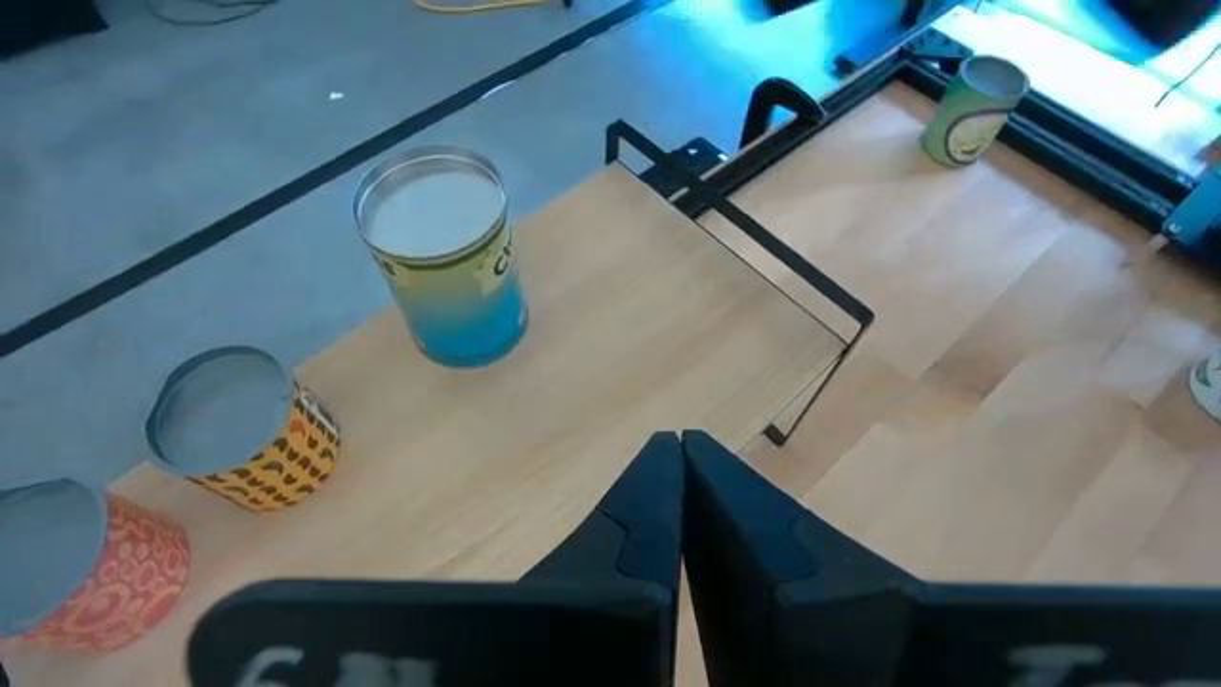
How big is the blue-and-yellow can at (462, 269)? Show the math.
Physical size ≈ 11.3 cm
Edges: (404, 154), (504, 353)
Size in the image = √((504 - 404)² + (353 - 154)²) = 223 px
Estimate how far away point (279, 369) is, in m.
0.277
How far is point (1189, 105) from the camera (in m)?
0.678
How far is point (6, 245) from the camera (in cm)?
164.2
